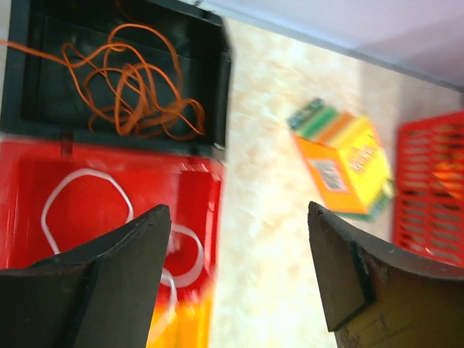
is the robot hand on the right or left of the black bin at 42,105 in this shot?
Right
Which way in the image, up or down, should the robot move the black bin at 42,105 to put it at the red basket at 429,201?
Down
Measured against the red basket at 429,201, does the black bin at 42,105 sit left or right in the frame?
Left
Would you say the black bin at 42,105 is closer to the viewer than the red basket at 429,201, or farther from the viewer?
Closer
